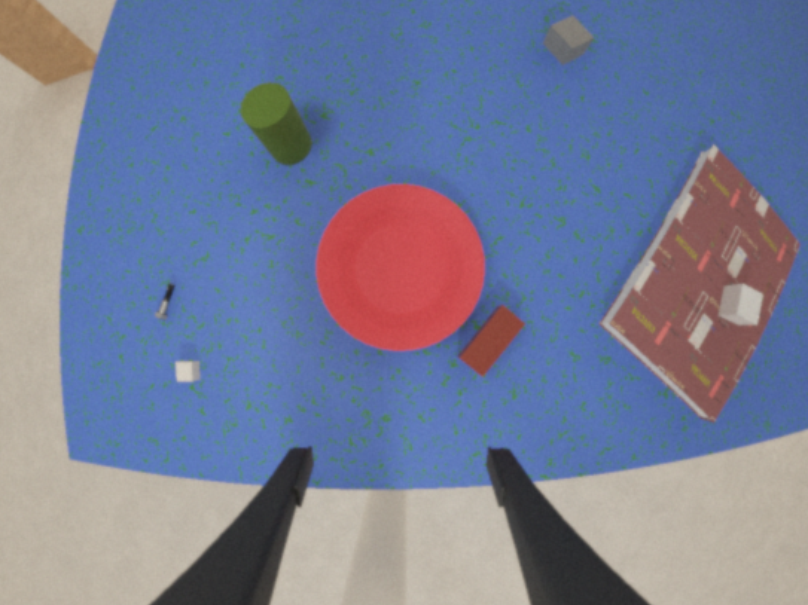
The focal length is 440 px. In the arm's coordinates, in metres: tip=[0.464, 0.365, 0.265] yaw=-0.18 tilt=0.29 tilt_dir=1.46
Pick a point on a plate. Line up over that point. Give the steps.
Plate: pixel (401, 266)
Spot straight below the gripper: (406, 366)
Gap right in the picture ≈ -0.006 m
Gap up in the picture ≈ 0.087 m
Picture right, in the arm's axes = (cos(yaw), sin(yaw)) = (cos(-0.18), sin(-0.18)) = (0.984, -0.179)
Picture up, in the arm's axes = (-sin(yaw), cos(yaw)) = (0.179, 0.984)
Move = gap right · picture right + gap up · picture up = -0.006 · (0.984, -0.179) + 0.087 · (0.179, 0.984) = (0.010, 0.087) m
New position = tip + move = (0.464, 0.365) + (0.010, 0.087) = (0.474, 0.452) m
Length of the move = √(0.010² + 0.087²) = 0.088 m
Lined up to begin with (within 0.02 m)? 0.088 ≥ 0.02, so no
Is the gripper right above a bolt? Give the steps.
Bolt: pixel (165, 302)
Spot straight below the gripper: (406, 366)
Gap right in the picture ≈ -0.231 m
Gap up in the picture ≈ 0.055 m
Picture right, in the arm's axes = (cos(yaw), sin(yaw)) = (cos(-0.18), sin(-0.18)) = (0.984, -0.179)
Picture up, in the arm's axes = (-sin(yaw), cos(yaw)) = (0.179, 0.984)
Move = gap right · picture right + gap up · picture up = -0.231 · (0.984, -0.179) + 0.055 · (0.179, 0.984) = (-0.217, 0.095) m
New position = tip + move = (0.464, 0.365) + (-0.217, 0.095) = (0.247, 0.460) m
Length of the move = √((-0.217)² + 0.095²) = 0.237 m
Lined up (within 0.02 m)? 0.237 ≥ 0.02, so no
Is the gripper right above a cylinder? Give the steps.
Cylinder: pixel (276, 122)
Spot straight below the gripper: (406, 366)
Gap right in the picture ≈ -0.101 m
Gap up in the picture ≈ 0.190 m
Picture right, in the arm's axes = (cos(yaw), sin(yaw)) = (cos(-0.18), sin(-0.18)) = (0.984, -0.179)
Picture up, in the arm's axes = (-sin(yaw), cos(yaw)) = (0.179, 0.984)
Move = gap right · picture right + gap up · picture up = -0.101 · (0.984, -0.179) + 0.190 · (0.179, 0.984) = (-0.065, 0.205) m
New position = tip + move = (0.464, 0.365) + (-0.065, 0.205) = (0.399, 0.570) m
Length of the move = √((-0.065)² + 0.205²) = 0.215 m
Lined up (within 0.02 m)? 0.215 ≥ 0.02, so no
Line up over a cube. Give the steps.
Cube: pixel (188, 370)
Spot straight below the gripper: (406, 366)
Gap right in the picture ≈ -0.201 m
Gap up in the picture ≈ -0.008 m
Picture right, in the arm's axes = (cos(yaw), sin(yaw)) = (cos(-0.18), sin(-0.18)) = (0.984, -0.179)
Picture up, in the arm's axes = (-sin(yaw), cos(yaw)) = (0.179, 0.984)
Move = gap right · picture right + gap up · picture up = -0.201 · (0.984, -0.179) + (-0.008) · (0.179, 0.984) = (-0.199, 0.028) m
New position = tip + move = (0.464, 0.365) + (-0.199, 0.028) = (0.265, 0.393) m
Length of the move = √((-0.199)² + 0.028²) = 0.201 m
Lined up to begin with (within 0.02 m)? 0.201 ≥ 0.02, so no
